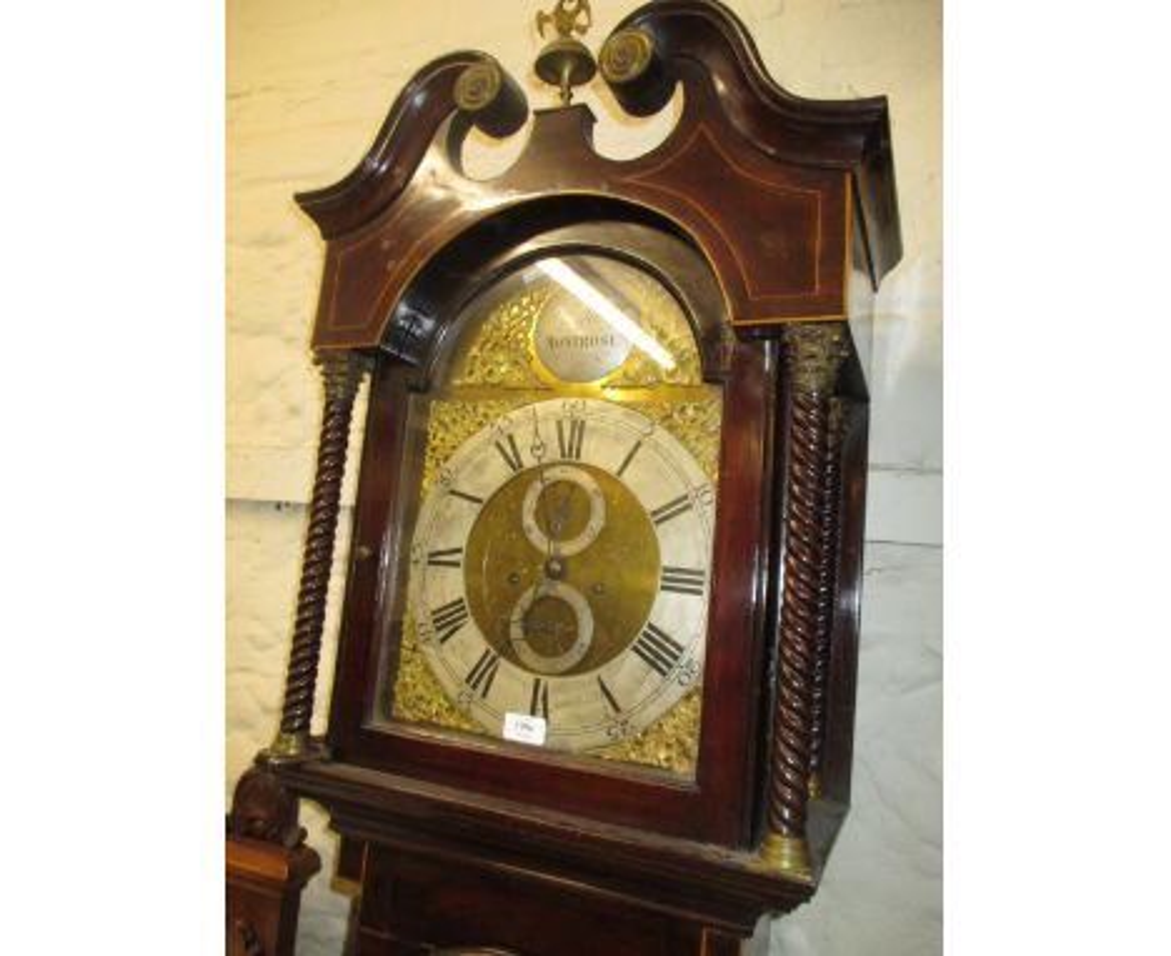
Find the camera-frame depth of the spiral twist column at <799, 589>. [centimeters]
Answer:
71.7 cm
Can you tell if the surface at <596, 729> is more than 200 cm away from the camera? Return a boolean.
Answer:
False
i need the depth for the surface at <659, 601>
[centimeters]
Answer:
78.6 cm
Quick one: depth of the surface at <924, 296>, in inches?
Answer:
41.2 in
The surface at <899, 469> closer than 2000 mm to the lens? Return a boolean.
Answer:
True
